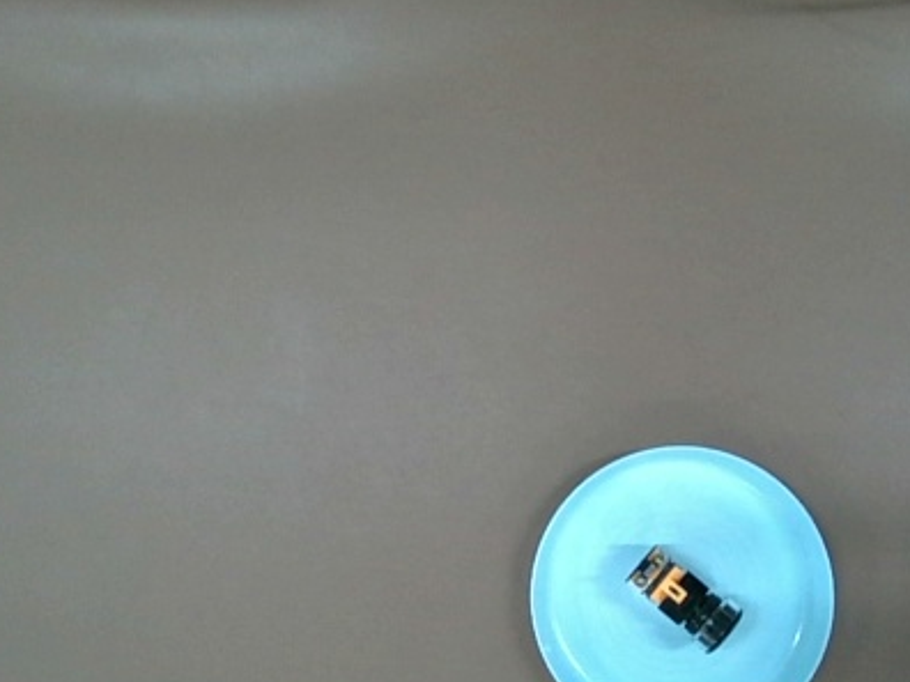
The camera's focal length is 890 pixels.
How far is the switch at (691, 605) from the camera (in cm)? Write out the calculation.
Physical span ≈ 6.5 cm
Opposite edges: (642, 563), (728, 636)
Span in the image = √((728 − 642)² + (636 − 563)²) = 113 px
Distance = focal length × physical span / span in the image = 890 × 6.5 / 113 = 51.2 cm
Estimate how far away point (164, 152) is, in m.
0.589
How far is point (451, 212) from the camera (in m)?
0.580
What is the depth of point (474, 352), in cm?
57.6
